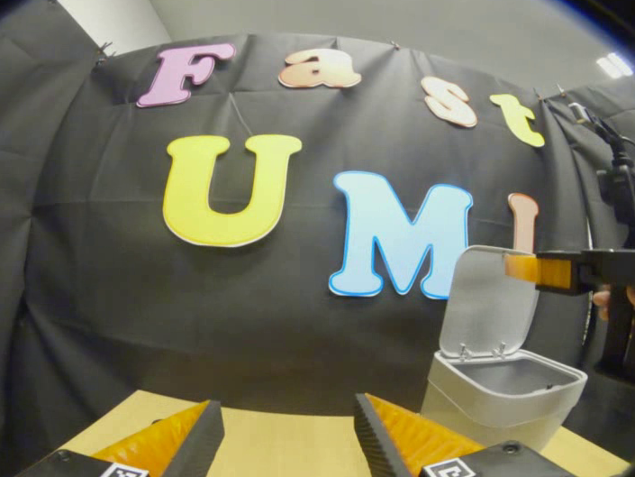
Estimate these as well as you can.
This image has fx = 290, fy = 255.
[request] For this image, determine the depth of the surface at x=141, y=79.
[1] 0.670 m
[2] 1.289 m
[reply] 1
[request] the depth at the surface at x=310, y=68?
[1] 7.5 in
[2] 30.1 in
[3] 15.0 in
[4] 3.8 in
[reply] 2
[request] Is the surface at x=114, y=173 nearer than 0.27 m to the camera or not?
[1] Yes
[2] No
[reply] 2
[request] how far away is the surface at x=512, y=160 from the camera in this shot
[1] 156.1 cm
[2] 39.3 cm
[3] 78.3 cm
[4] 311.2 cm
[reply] 3
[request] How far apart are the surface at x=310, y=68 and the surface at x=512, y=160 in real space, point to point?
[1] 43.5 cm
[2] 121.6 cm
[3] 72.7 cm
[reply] 3
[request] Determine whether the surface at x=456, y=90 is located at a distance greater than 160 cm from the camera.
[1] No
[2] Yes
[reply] 1
